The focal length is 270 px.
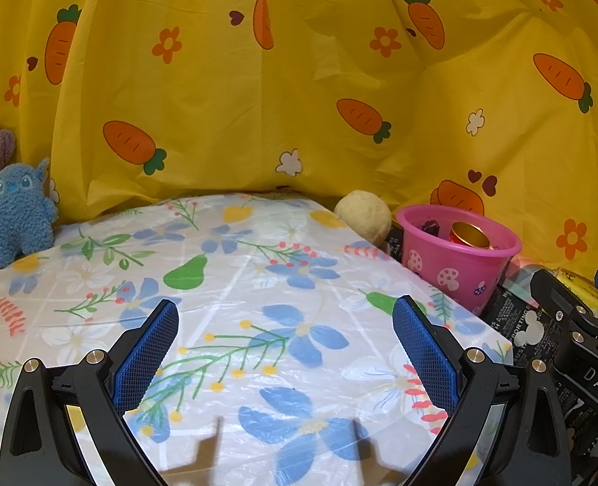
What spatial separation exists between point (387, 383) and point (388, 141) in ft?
2.071

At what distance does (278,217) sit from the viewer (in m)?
0.510

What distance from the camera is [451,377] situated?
60 millimetres

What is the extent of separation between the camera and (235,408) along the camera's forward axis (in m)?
0.187

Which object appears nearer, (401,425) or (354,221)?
(401,425)

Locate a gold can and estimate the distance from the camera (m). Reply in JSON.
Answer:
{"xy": [470, 236], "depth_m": 0.361}

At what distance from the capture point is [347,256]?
0.425 meters

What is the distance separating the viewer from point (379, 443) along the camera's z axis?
16.3 centimetres

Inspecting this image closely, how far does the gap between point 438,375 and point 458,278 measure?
1.088ft

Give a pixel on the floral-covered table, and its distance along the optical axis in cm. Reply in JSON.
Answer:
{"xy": [246, 282], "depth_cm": 35.0}

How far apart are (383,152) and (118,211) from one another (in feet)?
2.243

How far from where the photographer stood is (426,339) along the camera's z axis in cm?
7.7

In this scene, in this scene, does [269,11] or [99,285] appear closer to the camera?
[99,285]

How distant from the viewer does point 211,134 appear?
0.469 meters

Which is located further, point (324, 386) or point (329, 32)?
point (329, 32)

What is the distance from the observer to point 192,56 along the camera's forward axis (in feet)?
1.255

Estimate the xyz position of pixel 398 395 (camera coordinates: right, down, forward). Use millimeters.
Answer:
(95, 143, 206)

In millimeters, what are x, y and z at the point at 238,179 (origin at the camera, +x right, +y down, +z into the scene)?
(-129, -136, 547)

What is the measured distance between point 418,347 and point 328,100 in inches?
24.85

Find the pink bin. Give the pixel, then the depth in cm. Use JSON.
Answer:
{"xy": [459, 264], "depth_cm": 32.8}
